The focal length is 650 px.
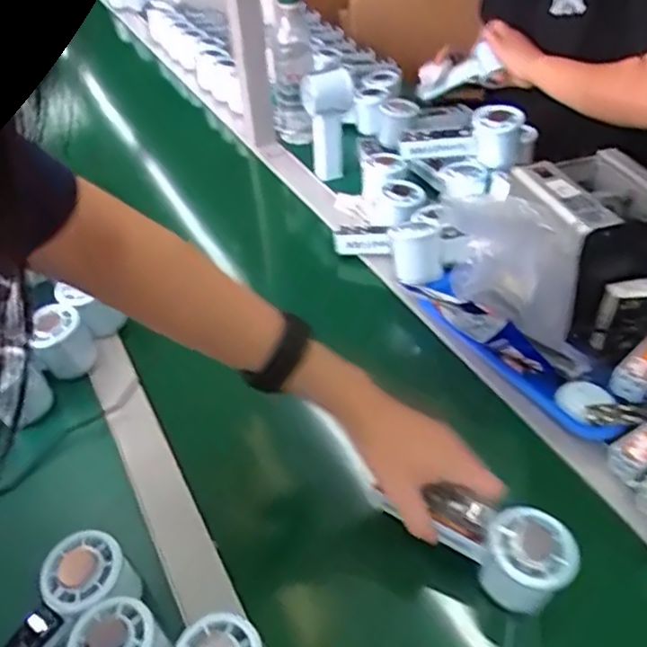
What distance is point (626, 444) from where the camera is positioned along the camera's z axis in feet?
1.795

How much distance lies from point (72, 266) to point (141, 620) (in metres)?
0.238

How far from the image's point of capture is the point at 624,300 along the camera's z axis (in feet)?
1.998

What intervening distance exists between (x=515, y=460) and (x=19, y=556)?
50.0cm

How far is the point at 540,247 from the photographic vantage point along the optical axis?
0.597 meters

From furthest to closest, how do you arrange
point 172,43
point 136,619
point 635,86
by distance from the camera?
1. point 172,43
2. point 635,86
3. point 136,619

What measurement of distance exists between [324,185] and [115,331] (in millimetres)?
355

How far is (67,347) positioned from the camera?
0.666 m

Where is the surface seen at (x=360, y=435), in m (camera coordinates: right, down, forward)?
(0.028, 0.083, 0.488)

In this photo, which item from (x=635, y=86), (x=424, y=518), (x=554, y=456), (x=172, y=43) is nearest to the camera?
(x=424, y=518)

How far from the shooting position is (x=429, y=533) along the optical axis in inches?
19.44

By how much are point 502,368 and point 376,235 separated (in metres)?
0.221

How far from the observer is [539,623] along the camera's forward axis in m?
0.619

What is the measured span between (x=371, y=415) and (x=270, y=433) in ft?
1.999

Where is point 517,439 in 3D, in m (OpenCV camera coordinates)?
(0.189, 0.114, 0.639)

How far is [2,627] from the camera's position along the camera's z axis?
0.621 meters

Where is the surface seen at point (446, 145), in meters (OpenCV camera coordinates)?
(0.156, -0.227, 0.831)

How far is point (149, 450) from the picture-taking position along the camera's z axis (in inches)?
23.74

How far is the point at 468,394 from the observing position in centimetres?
68.8

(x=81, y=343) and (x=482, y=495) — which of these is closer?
(x=482, y=495)

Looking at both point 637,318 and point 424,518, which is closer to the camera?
point 424,518

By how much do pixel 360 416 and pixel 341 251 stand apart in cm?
35.7

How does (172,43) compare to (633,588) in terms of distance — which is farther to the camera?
(172,43)
